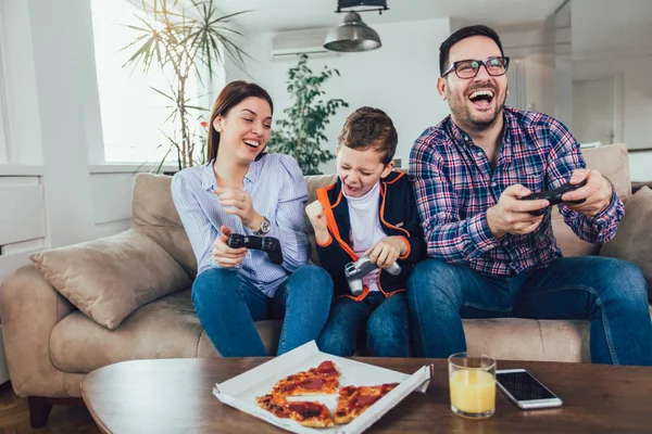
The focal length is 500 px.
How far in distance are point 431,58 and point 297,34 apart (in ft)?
4.89

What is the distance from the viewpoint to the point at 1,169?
1.85 metres

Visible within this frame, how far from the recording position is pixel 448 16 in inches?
210

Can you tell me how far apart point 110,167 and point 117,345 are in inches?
58.5

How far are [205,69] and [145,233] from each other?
3.22m

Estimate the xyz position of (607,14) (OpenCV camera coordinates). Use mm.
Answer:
(2643, -1899, 4723)

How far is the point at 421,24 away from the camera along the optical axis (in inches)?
213

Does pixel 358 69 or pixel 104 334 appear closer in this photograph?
pixel 104 334

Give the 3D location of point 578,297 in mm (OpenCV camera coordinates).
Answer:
(663, 213, 1323)

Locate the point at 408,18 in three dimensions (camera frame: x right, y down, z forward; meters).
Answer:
(0.87, -2.10, 5.35)

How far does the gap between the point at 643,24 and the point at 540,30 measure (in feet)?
4.93

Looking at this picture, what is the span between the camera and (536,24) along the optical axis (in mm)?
5762

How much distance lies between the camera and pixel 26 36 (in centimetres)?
207

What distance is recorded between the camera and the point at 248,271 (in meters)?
1.54

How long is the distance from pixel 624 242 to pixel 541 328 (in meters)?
0.48

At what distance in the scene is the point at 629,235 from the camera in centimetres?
162

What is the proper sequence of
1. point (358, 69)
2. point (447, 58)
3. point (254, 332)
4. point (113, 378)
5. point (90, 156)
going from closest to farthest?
point (113, 378) < point (254, 332) < point (447, 58) < point (90, 156) < point (358, 69)

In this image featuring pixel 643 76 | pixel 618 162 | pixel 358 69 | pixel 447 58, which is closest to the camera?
pixel 447 58

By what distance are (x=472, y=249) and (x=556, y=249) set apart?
0.36 m

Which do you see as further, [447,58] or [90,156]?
[90,156]

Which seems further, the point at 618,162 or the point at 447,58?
the point at 618,162

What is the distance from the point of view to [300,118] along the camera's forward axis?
16.5 ft

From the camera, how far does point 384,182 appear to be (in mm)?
1582
